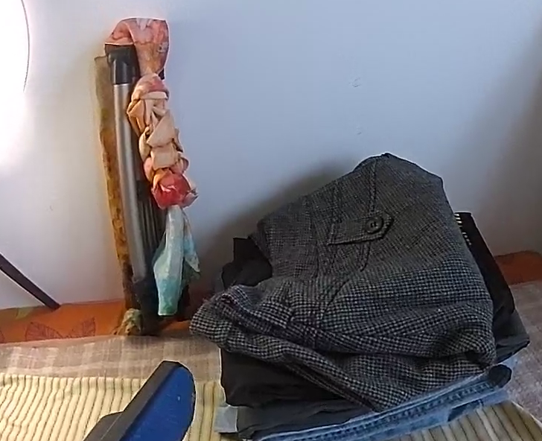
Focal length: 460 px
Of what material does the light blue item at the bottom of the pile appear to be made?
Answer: It appears to be made of denim.
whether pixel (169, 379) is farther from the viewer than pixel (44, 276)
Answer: no
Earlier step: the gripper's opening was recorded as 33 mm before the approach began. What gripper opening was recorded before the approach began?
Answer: The recorded gripper opening was 33 mm.
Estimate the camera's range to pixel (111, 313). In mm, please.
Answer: 531 mm, roughly.
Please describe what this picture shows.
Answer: A stack of folded dark and denim clothing rests on a fabric-covered surface, near a slim upright object with a knotted, colourful cloth hanging from it against a pale wall.
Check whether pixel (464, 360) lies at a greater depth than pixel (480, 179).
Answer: no
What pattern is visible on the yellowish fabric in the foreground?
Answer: Ribbed stripes
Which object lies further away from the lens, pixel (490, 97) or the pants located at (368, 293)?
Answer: It would be pixel (490, 97).
